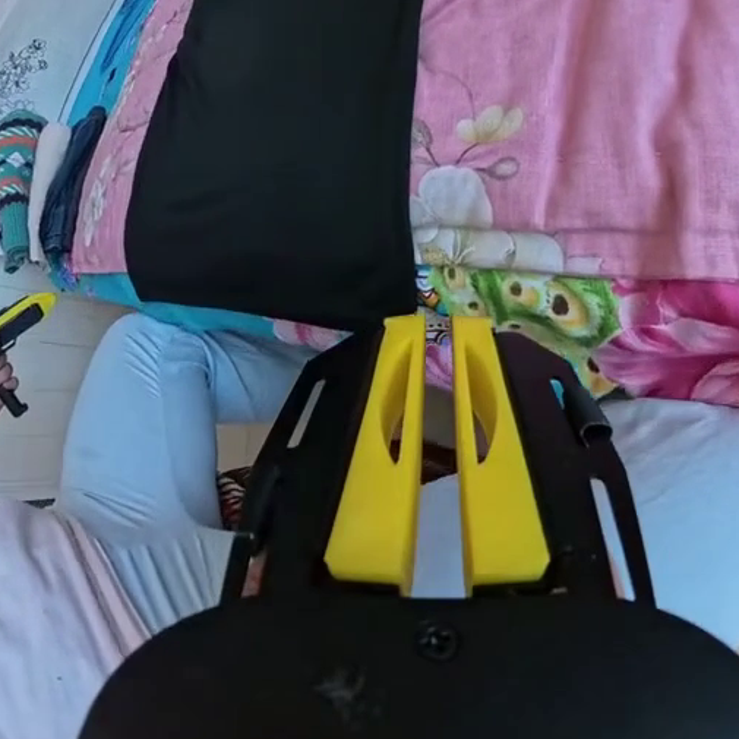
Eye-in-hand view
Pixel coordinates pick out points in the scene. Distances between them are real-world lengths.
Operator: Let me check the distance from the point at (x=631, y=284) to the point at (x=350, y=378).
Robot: The segment joining the point at (x=631, y=284) and the point at (x=350, y=378) has a length of 16.0 cm.
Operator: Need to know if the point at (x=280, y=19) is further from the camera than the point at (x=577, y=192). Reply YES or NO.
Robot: YES
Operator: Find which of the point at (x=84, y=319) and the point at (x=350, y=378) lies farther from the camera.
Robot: Ranking the point at (x=84, y=319) and the point at (x=350, y=378) by depth, the farther comes out as the point at (x=84, y=319).
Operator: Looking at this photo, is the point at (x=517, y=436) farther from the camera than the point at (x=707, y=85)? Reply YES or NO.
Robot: NO
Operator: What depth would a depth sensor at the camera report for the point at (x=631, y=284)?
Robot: The z-distance from the camera to the point at (x=631, y=284) is 17.4 cm.
